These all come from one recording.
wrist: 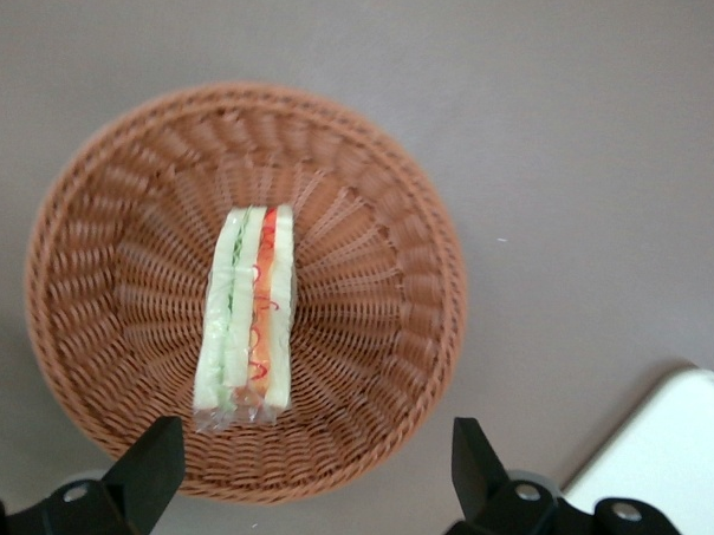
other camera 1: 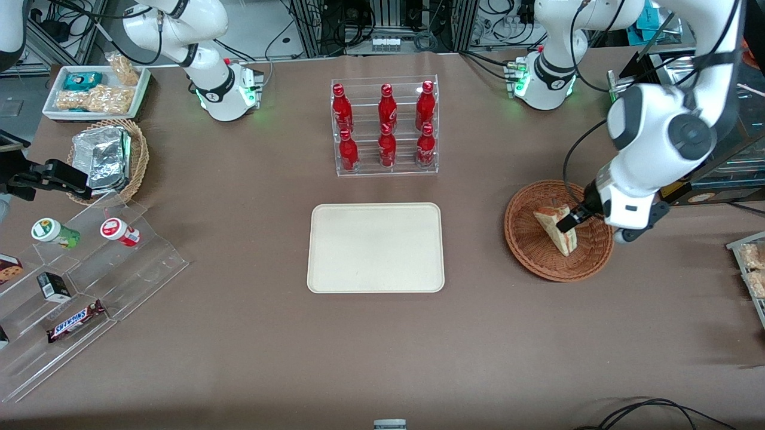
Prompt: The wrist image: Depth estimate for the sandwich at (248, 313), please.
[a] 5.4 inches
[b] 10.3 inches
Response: b

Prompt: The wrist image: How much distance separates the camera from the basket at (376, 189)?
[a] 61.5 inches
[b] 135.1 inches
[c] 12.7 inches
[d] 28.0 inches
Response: c

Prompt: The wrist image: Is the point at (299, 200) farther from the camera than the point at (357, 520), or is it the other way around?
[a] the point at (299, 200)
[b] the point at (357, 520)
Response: b

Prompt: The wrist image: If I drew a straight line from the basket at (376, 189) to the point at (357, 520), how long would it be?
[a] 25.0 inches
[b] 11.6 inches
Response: b

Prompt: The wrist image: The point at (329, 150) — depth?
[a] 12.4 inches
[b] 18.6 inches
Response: a

